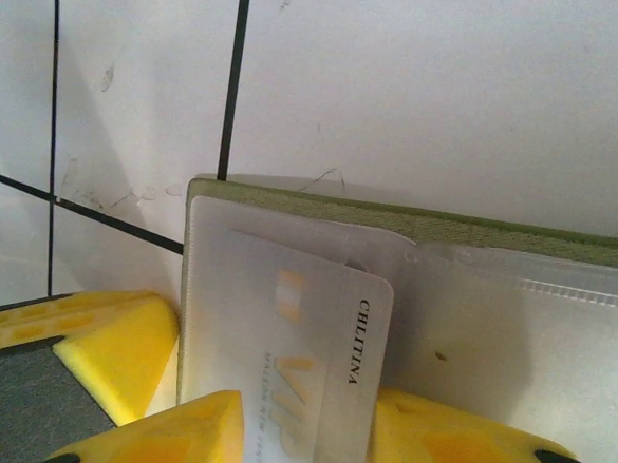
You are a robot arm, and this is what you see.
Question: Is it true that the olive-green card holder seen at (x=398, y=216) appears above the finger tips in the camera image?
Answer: Yes.

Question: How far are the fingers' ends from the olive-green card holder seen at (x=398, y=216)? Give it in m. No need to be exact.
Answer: It measures 0.05 metres.

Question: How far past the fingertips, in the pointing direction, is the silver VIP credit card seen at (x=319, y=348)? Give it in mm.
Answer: Estimated 8 millimetres.

